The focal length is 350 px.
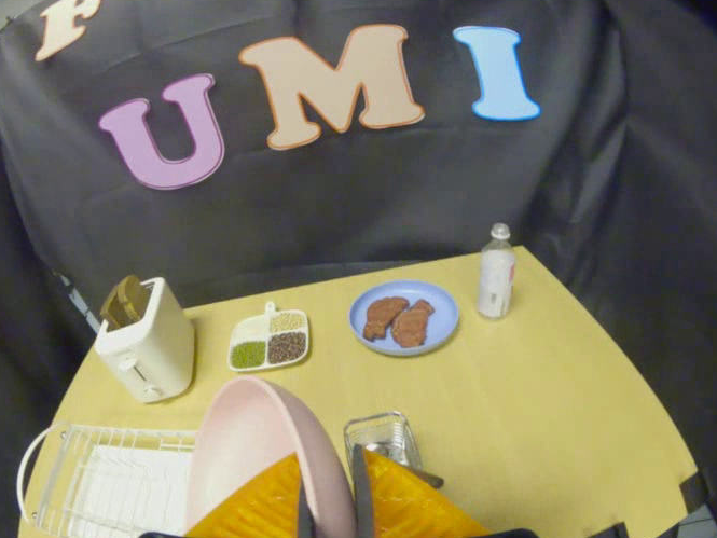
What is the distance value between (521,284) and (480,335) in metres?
0.204

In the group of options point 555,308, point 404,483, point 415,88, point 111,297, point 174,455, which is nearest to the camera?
point 404,483

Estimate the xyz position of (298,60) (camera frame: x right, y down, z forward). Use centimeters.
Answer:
(-12.1, -52.8, 63.2)

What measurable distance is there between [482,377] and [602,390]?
0.680 ft

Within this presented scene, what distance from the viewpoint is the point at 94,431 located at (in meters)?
0.464

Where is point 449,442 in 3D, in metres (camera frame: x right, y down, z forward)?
(0.126, 0.262, 0.409)

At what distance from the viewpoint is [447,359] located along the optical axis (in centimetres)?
54.8

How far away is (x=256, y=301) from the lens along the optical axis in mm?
786

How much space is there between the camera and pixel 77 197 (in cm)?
71.2

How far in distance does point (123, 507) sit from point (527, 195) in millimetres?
1092

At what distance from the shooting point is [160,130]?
68.5 centimetres

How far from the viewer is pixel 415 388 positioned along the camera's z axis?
504 mm

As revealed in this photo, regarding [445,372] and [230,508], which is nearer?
[230,508]

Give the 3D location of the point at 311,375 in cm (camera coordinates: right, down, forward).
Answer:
(-7.9, 20.3, 56.0)

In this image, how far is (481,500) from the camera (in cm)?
32.0

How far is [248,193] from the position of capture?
2.632 feet

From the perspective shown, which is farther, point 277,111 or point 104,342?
point 277,111

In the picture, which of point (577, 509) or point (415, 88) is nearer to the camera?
point (577, 509)

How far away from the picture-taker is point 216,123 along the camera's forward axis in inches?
27.50

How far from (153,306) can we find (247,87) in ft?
1.847

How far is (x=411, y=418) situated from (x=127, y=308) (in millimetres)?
528

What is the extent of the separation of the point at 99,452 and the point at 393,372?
1.852 feet

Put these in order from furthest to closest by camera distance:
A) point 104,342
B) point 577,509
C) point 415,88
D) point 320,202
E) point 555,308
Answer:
point 320,202
point 415,88
point 555,308
point 104,342
point 577,509
